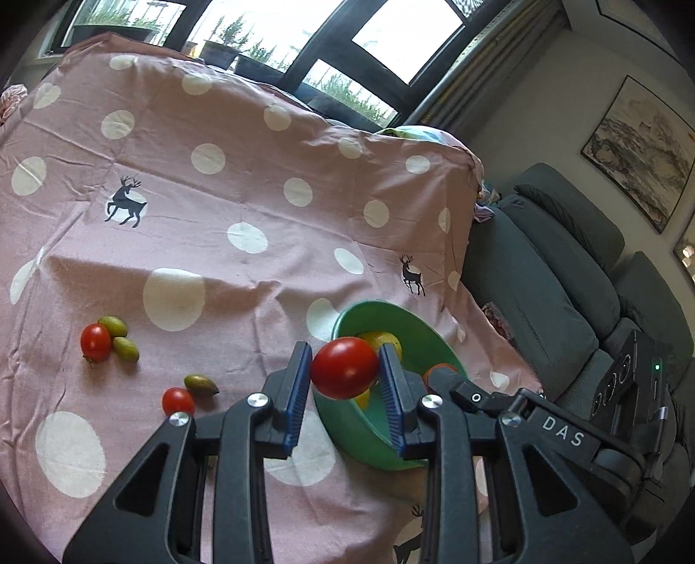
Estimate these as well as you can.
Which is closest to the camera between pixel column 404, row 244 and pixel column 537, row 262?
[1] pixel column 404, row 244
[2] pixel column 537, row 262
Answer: 1
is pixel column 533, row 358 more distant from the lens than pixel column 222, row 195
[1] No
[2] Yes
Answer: 2
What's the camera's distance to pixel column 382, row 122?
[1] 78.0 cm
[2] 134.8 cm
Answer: 2
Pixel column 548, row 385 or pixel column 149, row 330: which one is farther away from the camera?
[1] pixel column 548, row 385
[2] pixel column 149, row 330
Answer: 1
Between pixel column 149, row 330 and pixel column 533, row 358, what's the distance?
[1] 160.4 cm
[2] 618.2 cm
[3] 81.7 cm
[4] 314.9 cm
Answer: 3
